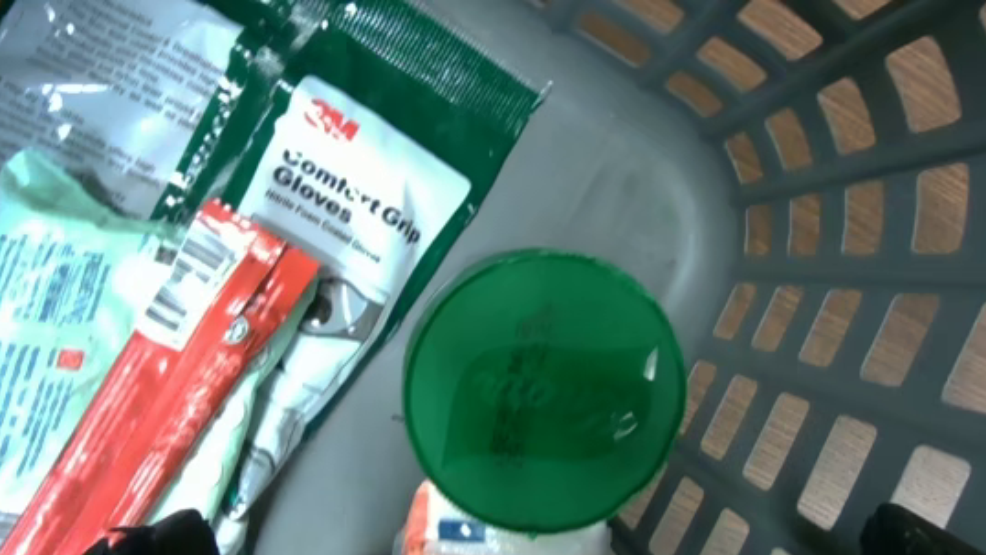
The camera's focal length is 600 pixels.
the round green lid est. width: 6 centimeters
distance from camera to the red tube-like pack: 16 centimeters
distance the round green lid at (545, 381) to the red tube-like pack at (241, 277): 9 centimeters
